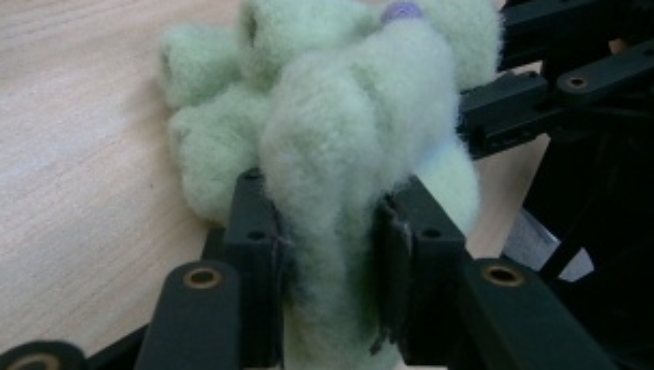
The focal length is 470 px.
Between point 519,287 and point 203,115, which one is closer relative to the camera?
point 519,287

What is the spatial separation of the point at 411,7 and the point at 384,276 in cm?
7.4

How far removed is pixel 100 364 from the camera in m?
0.06

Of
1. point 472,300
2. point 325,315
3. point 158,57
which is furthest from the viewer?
point 158,57

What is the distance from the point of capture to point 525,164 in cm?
22.9

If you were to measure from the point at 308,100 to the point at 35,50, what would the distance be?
0.239 ft

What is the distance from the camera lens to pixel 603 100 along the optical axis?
0.466 feet

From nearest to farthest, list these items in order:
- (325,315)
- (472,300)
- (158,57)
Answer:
(472,300) < (325,315) < (158,57)

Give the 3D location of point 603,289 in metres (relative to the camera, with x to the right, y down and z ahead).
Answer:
(0.210, 0.080, 0.378)

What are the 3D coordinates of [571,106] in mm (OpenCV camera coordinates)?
(70, -23, 140)

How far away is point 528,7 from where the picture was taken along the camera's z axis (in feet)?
0.56

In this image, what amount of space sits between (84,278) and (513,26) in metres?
0.16

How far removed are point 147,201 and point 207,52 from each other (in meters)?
0.04

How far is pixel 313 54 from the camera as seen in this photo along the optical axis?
8.5cm

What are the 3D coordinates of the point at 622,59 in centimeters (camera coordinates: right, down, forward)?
(8.7, -3.7, 14.4)

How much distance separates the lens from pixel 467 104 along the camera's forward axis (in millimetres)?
136

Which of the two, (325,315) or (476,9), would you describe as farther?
(476,9)

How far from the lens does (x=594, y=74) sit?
0.465ft

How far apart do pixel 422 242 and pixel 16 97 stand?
3.55 inches

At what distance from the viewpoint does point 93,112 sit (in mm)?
106

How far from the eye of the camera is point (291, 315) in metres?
0.09

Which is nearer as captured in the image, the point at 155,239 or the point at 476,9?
the point at 155,239

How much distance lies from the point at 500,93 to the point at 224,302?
0.349ft
